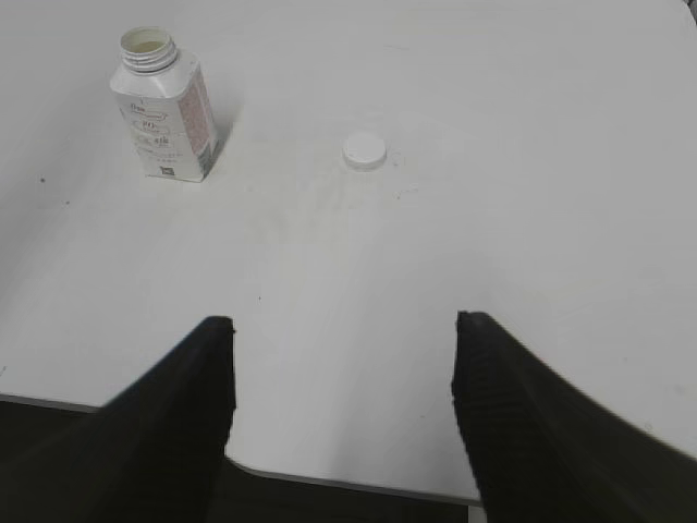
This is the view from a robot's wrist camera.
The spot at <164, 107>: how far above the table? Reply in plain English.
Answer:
Its height is 0.079 meters.
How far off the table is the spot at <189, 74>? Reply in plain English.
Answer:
It's 0.090 meters up.
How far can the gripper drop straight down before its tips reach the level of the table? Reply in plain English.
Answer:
I'd estimate 0.228 meters.
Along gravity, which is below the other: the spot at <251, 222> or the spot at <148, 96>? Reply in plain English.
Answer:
The spot at <251, 222> is lower.
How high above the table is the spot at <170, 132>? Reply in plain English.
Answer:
It's 0.056 meters up.
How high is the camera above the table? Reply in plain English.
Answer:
It's 0.341 meters up.
